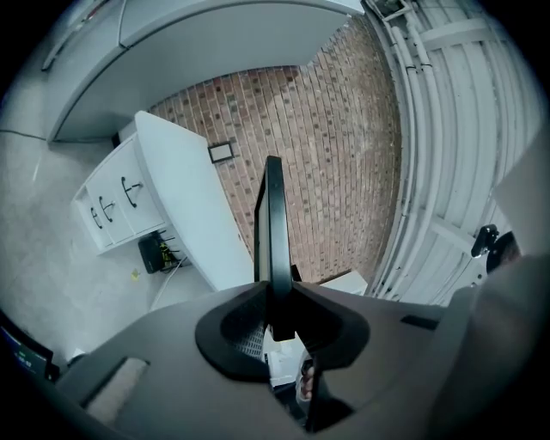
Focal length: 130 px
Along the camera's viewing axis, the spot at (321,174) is 0.963 m out.
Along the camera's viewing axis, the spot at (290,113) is 0.737 m out.
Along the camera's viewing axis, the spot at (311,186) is 0.993 m out.
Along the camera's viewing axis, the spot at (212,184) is 0.693 m out.
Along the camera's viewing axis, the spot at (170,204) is 0.310 m out.
